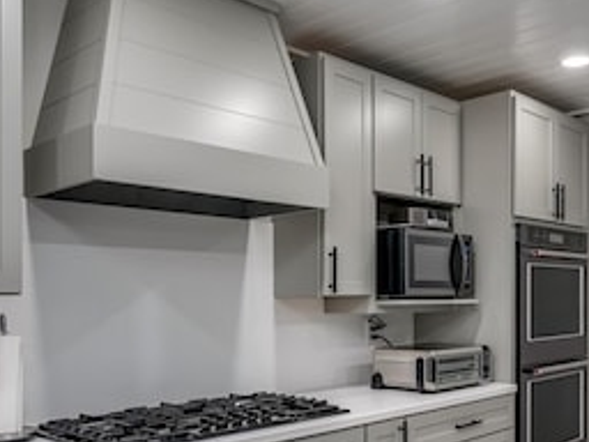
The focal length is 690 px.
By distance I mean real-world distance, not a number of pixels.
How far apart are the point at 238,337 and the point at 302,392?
18.1 inches

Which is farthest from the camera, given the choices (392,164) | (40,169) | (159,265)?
(392,164)

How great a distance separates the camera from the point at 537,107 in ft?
11.8

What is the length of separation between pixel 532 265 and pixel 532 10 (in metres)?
1.27

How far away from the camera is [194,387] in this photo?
9.03 ft

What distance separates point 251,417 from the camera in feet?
7.47

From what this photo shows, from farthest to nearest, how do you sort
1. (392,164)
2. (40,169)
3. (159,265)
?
1. (392,164)
2. (159,265)
3. (40,169)

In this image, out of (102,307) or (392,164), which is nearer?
(102,307)

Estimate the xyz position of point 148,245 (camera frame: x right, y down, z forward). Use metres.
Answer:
(-0.54, 0.10, 2.68)

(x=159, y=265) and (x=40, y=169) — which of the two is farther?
(x=159, y=265)

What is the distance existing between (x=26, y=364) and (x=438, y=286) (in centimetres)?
181

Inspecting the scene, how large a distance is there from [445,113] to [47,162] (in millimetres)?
2045

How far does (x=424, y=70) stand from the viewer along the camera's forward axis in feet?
11.4

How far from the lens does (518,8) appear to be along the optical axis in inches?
108

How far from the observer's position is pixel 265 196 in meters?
2.44

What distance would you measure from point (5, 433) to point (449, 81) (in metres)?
2.68

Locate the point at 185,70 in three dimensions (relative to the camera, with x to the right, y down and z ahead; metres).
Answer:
(-0.35, -0.49, 2.39)

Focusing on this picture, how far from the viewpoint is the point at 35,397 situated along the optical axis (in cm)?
235

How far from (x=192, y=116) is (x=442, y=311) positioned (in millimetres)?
1963

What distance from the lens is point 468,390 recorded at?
3.12 m

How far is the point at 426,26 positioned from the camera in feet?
9.65

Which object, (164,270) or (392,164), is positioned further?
(392,164)

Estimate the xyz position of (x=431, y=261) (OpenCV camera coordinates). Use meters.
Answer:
(0.65, 0.19, 3.19)
